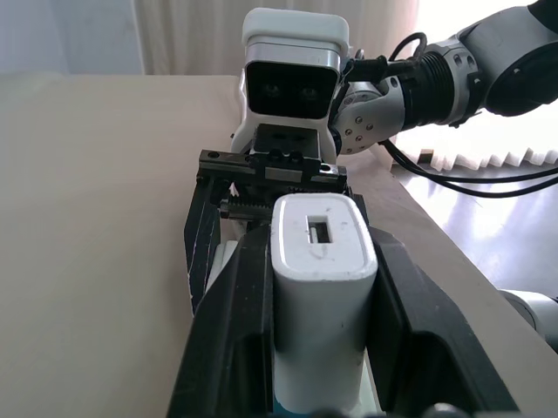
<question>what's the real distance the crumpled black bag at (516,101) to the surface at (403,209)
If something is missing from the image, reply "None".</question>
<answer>None</answer>
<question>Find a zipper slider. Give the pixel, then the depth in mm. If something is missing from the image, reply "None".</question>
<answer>None</answer>
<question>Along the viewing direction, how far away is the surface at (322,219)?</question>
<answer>87 mm</answer>
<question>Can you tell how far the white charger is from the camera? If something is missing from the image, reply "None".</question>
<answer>69 mm</answer>
